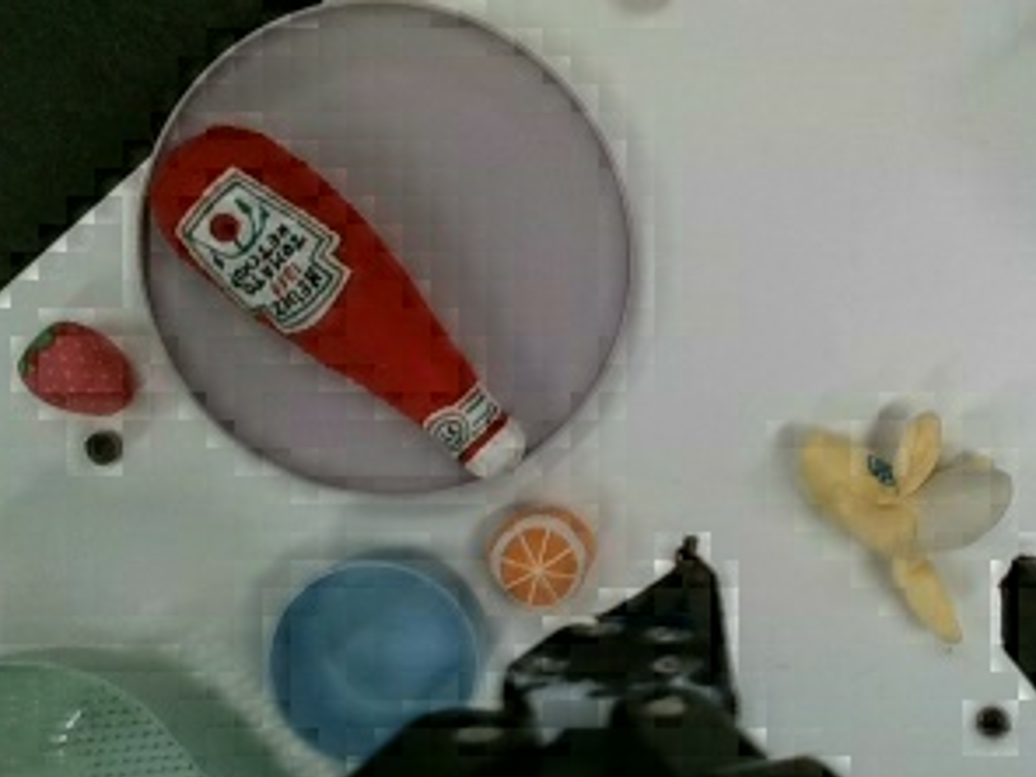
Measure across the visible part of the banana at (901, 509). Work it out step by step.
Physical size ≈ 7.4 cm
Opposite edges: (863, 545), (964, 453)
Size in the image = √((964 - 863)² + (545 - 453)²) = 137 px
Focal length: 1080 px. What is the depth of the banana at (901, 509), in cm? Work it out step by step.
Distance from the camera = focal length · physical size / size in the image = 1080 · 7.4 / 137 = 58.3 cm
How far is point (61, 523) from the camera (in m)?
0.560
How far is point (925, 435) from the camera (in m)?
0.567
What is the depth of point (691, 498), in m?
0.577
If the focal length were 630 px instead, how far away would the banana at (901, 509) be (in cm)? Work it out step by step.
Distance from the camera = focal length · physical size / size in the image = 630 · 7.4 / 137 = 34.0 cm
